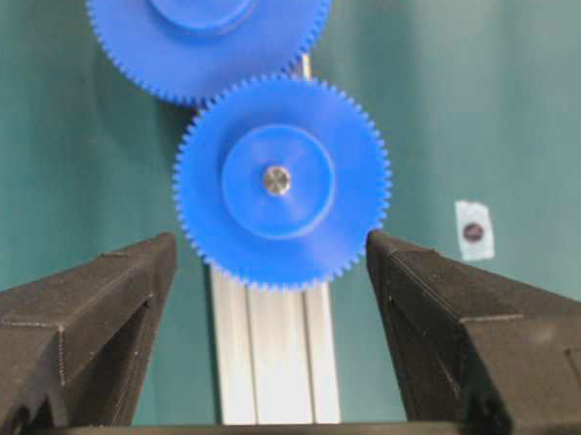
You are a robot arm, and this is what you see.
<question>Please estimate how far the point at (x=272, y=331) lies from the grey metal shaft at pixel (x=276, y=178).</question>
<answer>Roughly 11.1 centimeters.</answer>
<question>How far into the scene is the grey metal shaft at pixel (x=276, y=178), counting from the camera?</question>
<answer>Roughly 27.9 centimeters.</answer>
<question>What's the camera depth reading for the point at (x=537, y=262)?</question>
<answer>Roughly 34.8 centimeters.</answer>
<question>How far does the point at (x=153, y=19) lie from the point of view of this shot?</question>
<answer>Roughly 31.7 centimeters.</answer>
<question>Which is at less depth: the point at (x=128, y=26) or the point at (x=476, y=315)?</question>
<answer>The point at (x=476, y=315).</answer>
<question>Tell me the distance between the camera and the point at (x=151, y=85).</question>
<answer>Roughly 31.8 centimeters.</answer>
<question>How far off is the point at (x=476, y=315) from the point at (x=151, y=85)?</question>
<answer>Roughly 25.5 centimeters.</answer>
